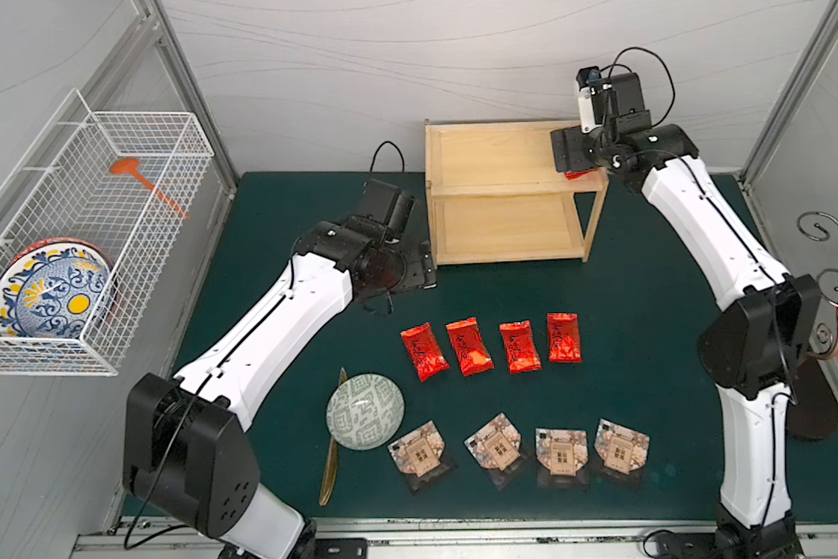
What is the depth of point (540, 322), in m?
0.994
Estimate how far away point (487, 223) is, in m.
1.126
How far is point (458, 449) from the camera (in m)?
0.853
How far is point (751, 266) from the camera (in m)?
0.561
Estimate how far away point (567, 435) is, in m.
0.867
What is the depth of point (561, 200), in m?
1.171
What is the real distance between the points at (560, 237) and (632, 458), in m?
0.431
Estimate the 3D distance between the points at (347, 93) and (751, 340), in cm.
84.9
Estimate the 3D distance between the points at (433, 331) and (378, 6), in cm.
57.9
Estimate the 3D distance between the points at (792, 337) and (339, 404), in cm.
63.6
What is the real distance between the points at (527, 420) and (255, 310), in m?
0.530
